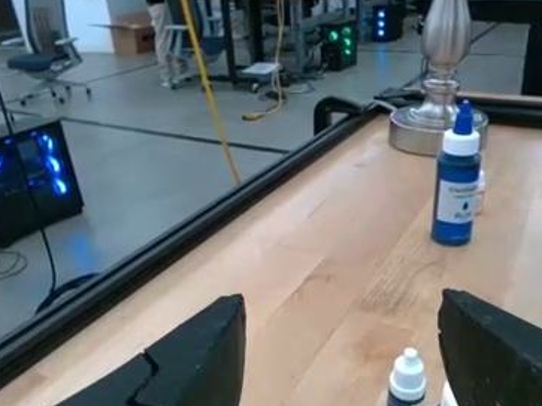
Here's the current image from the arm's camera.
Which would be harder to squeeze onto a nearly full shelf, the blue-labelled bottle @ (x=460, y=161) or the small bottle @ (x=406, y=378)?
the blue-labelled bottle

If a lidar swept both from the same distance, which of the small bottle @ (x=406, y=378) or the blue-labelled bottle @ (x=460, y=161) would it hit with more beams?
the blue-labelled bottle

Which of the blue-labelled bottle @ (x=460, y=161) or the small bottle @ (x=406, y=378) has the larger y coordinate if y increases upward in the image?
the blue-labelled bottle

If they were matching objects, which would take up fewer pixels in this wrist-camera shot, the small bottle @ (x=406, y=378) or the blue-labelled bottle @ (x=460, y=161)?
the blue-labelled bottle

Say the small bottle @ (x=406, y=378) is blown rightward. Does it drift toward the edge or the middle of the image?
the edge

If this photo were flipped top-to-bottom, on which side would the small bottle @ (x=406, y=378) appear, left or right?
right

